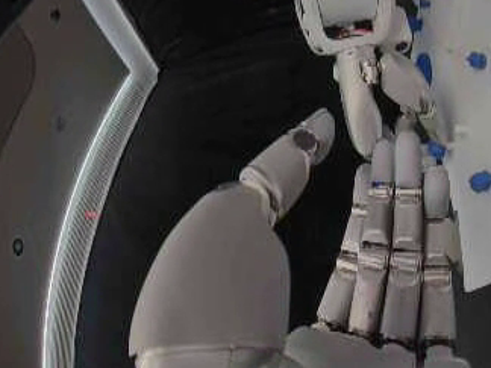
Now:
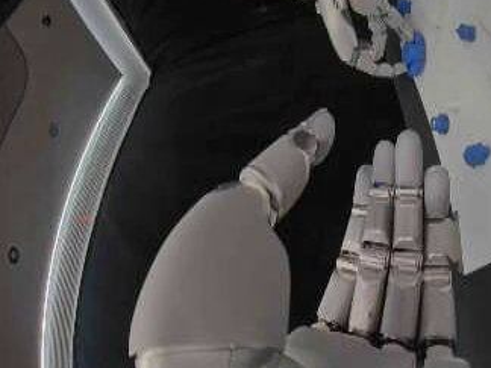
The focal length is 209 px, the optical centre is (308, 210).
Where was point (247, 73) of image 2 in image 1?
[255, 76]
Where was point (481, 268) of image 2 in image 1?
[482, 287]
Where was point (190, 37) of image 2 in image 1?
[198, 36]
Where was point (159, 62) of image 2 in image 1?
[168, 61]
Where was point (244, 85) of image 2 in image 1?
[252, 88]
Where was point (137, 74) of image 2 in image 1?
[145, 72]
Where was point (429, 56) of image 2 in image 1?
[438, 79]
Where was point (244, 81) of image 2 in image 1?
[252, 84]
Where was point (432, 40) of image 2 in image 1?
[443, 63]
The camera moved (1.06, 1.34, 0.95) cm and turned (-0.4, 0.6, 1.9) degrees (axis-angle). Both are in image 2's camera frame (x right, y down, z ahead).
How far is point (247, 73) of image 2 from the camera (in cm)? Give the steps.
In image 1: (255, 76)
Lens distortion: too large to triangulate
Depth ≈ 107.7 cm
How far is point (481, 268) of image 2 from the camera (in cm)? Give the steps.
In image 1: (482, 287)
Lens distortion: too large to triangulate
Depth ≈ 18.1 cm
